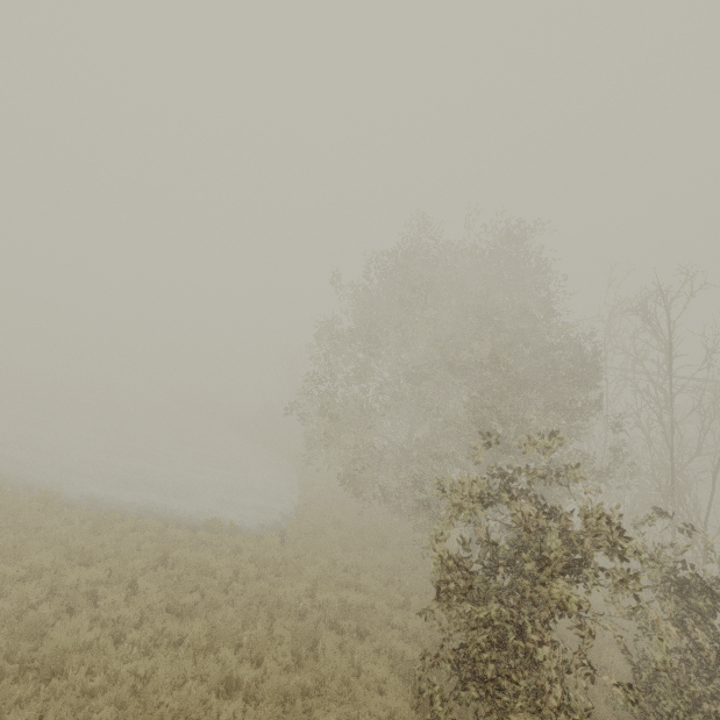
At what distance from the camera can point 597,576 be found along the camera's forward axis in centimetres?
576

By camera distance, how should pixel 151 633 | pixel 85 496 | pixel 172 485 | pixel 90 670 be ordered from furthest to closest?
pixel 172 485
pixel 85 496
pixel 151 633
pixel 90 670

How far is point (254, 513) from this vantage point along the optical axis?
17.1 metres

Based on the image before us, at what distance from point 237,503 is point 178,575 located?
816cm

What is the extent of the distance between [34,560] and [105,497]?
646cm

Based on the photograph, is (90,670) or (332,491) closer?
(90,670)

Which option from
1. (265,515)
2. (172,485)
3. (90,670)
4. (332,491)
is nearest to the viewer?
(90,670)

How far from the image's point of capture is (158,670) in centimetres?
664

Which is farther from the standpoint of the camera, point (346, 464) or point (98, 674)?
point (346, 464)

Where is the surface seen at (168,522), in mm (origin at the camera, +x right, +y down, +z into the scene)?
(-7061, 5996, 13642)

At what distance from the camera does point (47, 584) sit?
824 cm

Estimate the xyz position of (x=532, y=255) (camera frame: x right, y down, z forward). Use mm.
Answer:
(8236, -5000, 17889)

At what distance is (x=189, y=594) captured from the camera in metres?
8.84

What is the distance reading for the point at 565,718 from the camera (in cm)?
572

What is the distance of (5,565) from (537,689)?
11.3m

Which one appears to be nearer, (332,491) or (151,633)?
(151,633)

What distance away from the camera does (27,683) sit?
621 cm

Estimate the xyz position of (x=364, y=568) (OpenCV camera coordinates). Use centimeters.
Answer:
(16, 753, 1350)

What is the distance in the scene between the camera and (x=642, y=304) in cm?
1226

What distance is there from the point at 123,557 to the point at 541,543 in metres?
10.1

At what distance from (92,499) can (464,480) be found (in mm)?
14377
